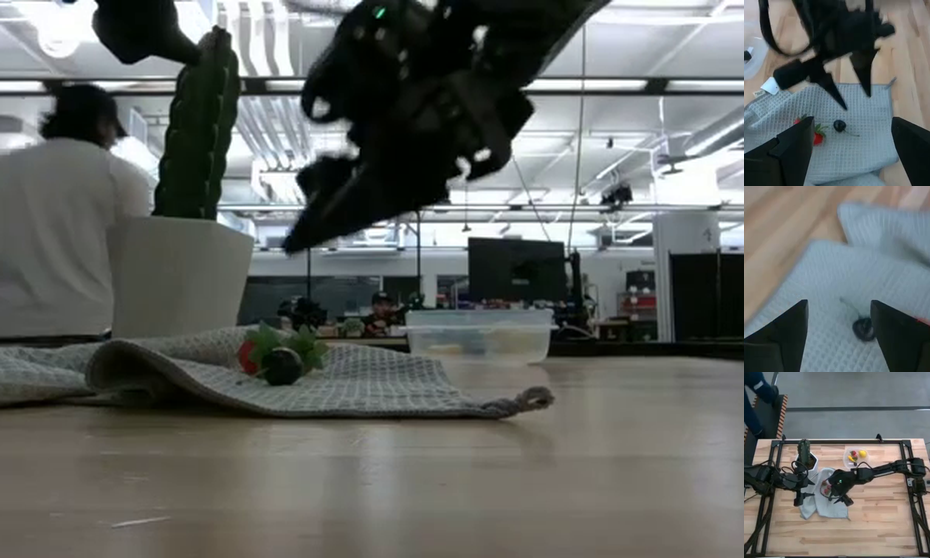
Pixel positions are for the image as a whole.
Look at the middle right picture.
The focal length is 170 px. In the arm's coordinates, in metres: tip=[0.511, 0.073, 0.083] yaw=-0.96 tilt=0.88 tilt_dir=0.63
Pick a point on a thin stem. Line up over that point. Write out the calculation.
Thin stem: at (842, 299)
Where the gripper would land: (839, 332)
Gap right in the image ≈ 0.005 m
Gap up in the image ≈ 0.037 m
Image right, in the arm's axes = (cos(yaw), sin(yaw)) = (cos(-0.96), sin(-0.96)) = (0.574, -0.819)
Image up, in the arm's axes = (-sin(yaw), cos(yaw)) = (0.819, 0.574)
Move = gap right * image right + gap up * image up = 0.005 * (0.574, -0.819) + 0.037 * (0.819, 0.574) = (0.033, 0.017) m
New position = tip + move = (0.511, 0.073) + (0.033, 0.017) = (0.544, 0.090) m
Distance to move = sqrt(0.033^2 + 0.017^2) = 0.037 m
Lined up before the move (within 0.02 m)? 0.037 >= 0.02, so no
